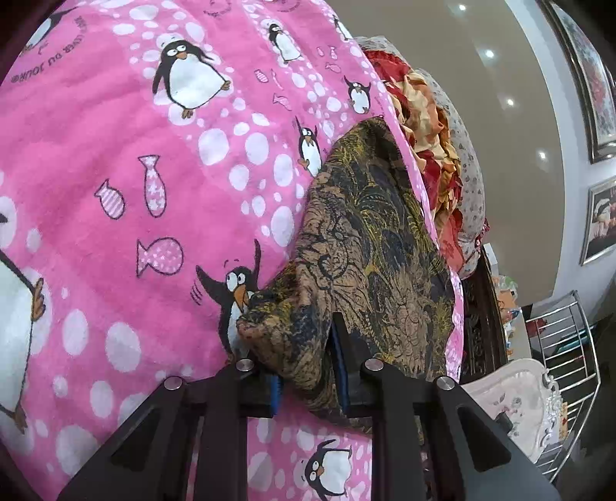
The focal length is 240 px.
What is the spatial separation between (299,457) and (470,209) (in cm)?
122.1

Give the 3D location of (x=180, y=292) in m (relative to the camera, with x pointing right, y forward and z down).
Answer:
(-0.045, 0.075, 0.012)

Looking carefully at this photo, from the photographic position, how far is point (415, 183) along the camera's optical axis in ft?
1.057

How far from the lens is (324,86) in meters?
0.201

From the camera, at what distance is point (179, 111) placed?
83 mm

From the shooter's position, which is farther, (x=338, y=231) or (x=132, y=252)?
(x=338, y=231)

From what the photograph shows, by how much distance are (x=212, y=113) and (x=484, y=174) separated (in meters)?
1.428

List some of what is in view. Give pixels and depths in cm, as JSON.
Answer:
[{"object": "pink penguin blanket", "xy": [135, 193], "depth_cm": 6.4}, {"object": "dark floral cloth", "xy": [370, 247], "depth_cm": 18.3}]

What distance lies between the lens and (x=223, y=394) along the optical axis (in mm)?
62

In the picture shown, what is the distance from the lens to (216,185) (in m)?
0.097

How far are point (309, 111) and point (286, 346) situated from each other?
0.192 m

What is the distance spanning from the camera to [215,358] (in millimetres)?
80

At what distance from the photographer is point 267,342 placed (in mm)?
76

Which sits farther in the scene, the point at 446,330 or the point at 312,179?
the point at 446,330

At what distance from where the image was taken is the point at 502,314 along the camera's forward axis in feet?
3.880

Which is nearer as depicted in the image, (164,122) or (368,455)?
(164,122)

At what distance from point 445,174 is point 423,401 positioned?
0.958m

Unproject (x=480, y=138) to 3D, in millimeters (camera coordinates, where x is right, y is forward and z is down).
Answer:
(885, 865, -619)
